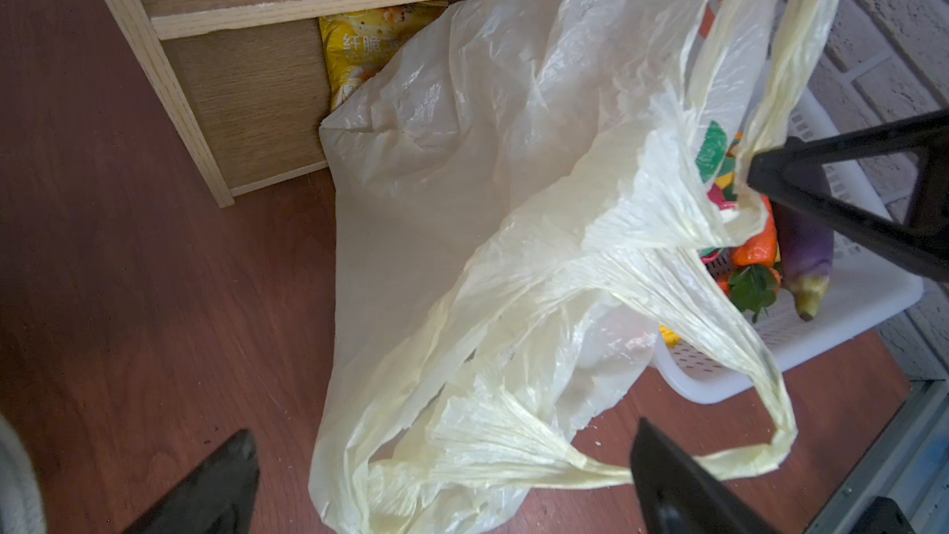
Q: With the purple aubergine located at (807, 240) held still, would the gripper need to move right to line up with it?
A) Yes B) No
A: A
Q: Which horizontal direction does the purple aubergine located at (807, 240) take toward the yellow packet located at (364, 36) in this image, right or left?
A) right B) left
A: B
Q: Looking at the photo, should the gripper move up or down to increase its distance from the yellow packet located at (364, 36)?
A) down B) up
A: A
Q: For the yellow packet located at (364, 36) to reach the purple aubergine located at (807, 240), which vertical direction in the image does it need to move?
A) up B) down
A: B
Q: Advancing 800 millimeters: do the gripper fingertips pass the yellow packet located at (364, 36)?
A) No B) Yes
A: B
